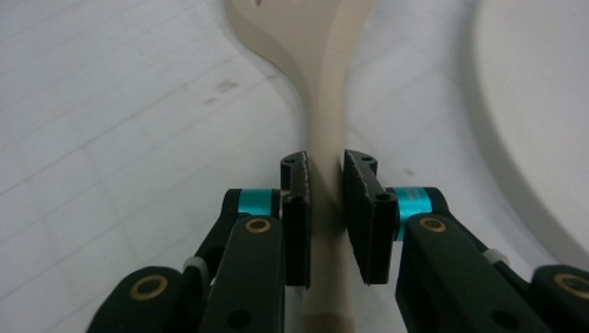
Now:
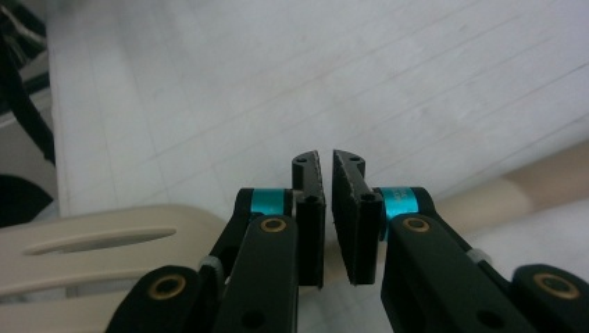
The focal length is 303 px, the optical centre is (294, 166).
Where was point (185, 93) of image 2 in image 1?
out of view
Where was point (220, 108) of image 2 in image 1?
[20, 18]
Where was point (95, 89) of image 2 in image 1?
out of view
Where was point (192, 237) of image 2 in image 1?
out of view
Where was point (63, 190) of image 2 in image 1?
out of view
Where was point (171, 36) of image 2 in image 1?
out of view
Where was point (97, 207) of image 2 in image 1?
out of view
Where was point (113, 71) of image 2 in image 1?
out of view
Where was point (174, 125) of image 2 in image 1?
out of view
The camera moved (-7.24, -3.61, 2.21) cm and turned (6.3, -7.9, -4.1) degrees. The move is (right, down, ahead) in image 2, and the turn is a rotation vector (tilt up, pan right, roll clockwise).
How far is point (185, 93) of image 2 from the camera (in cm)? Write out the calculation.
In image 1: out of view, so can't triangulate
Depth by eye ~ 16.3 cm
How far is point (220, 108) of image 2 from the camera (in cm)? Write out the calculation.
In image 1: (20, 18)
Lens distortion: small
Corrected for the turn = (20, 18) rotated by (-6.3, 7.9, 4.1) degrees = (106, 55)
Disparity in x = 106 - 220 = -114 px
Pixels from centre = 106 - 294 = -188 px
Depth = (focal length * move right - pixels from centre * move ahead) / disparity = (303 * (-7.24) - (-188) * 2.21) / (-114) = (-2193.72 - (-415.48)) / (-114) = -1778.24 / (-114) = 15.6 cm
